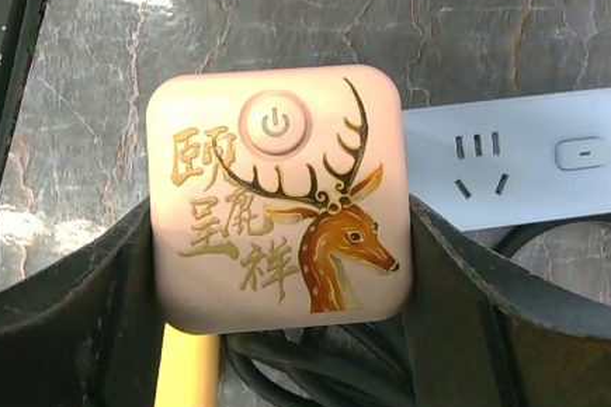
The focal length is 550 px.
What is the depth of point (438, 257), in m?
0.109
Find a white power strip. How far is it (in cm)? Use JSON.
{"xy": [563, 156], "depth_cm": 18.8}
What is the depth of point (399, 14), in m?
0.214
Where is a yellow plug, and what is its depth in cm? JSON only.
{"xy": [188, 374], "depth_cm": 18.6}
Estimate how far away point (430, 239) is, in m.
0.117
